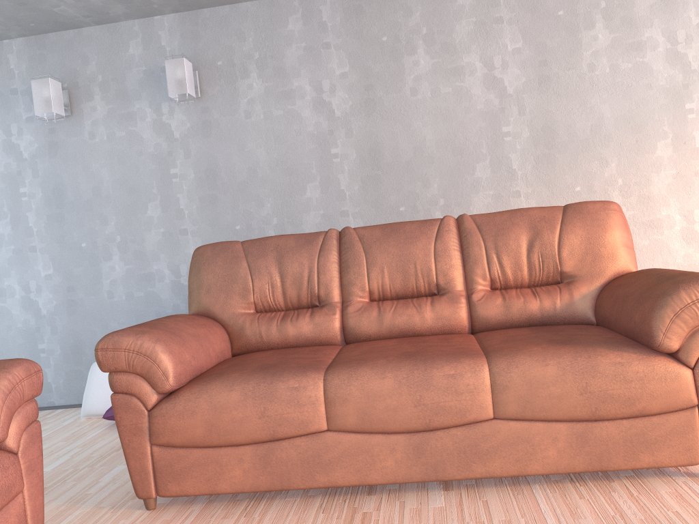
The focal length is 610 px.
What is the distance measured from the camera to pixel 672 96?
354cm

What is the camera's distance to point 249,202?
3.85 meters

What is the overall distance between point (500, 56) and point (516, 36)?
0.50 feet

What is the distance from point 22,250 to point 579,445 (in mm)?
3647

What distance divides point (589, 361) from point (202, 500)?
145 centimetres

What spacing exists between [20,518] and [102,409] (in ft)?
6.18

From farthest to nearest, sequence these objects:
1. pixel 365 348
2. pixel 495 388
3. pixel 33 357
1. pixel 33 357
2. pixel 365 348
3. pixel 495 388

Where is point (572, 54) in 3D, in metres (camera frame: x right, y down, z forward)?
(1.32, -1.23, 3.59)

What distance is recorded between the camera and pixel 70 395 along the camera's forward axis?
404 cm

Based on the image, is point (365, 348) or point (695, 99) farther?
point (695, 99)

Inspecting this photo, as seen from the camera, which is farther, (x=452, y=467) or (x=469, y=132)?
(x=469, y=132)

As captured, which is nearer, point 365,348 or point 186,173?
point 365,348

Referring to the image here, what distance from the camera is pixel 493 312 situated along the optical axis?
257 cm

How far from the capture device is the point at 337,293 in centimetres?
275

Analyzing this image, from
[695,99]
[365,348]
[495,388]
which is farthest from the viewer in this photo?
[695,99]

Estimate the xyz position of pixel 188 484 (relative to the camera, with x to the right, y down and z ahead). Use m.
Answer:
(-0.56, 0.78, 2.13)

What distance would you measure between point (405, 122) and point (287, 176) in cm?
81

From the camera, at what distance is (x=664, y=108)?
355 centimetres

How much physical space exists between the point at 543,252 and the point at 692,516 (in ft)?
3.96

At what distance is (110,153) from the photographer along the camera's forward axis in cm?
395

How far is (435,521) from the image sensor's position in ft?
6.09

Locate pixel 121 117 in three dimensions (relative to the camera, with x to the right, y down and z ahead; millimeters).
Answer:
(-1481, -937, 3928)

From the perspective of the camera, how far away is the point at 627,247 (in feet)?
8.69
